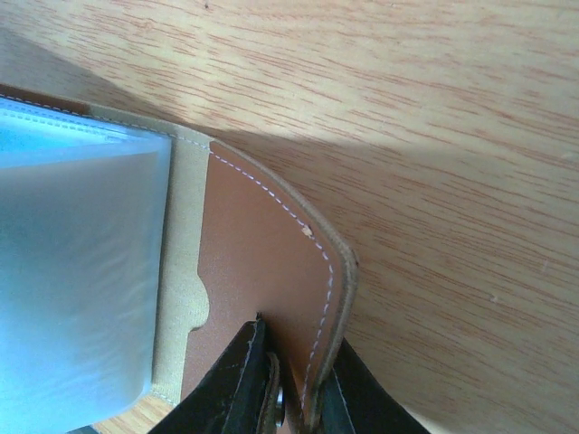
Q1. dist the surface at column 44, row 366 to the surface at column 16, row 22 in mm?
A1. Straight line: 113 mm.

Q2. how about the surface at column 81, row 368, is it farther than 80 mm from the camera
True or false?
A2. true

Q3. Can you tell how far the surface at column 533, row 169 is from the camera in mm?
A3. About 67 mm.

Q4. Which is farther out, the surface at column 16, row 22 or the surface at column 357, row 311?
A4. The surface at column 16, row 22 is more distant.

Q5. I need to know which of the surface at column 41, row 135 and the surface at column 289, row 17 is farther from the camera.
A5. The surface at column 41, row 135, it's more distant.

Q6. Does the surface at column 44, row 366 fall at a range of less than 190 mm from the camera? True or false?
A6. true

